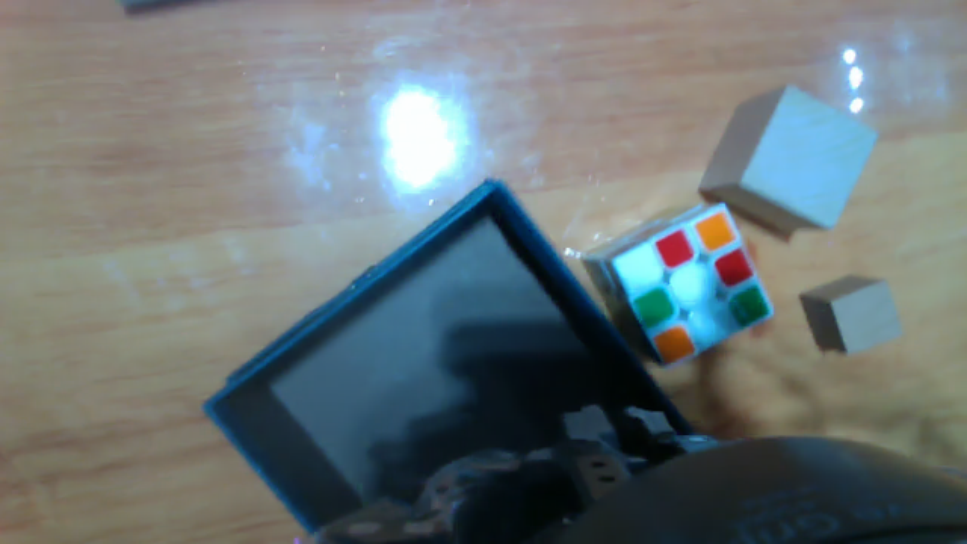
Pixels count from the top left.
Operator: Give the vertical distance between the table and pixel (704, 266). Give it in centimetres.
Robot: approximately 5.7cm
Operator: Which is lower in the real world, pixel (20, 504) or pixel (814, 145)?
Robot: pixel (20, 504)
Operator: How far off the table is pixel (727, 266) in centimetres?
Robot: approximately 5.7cm
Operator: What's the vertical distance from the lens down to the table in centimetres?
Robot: approximately 34.3cm
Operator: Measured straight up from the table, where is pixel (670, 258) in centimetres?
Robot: approximately 5.7cm
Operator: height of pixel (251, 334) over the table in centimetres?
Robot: approximately 0.0cm
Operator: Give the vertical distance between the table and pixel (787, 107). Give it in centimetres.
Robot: approximately 5.2cm
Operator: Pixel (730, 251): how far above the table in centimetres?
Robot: approximately 5.7cm
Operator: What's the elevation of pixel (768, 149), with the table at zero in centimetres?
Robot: approximately 5.2cm
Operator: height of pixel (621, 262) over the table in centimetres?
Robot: approximately 5.8cm
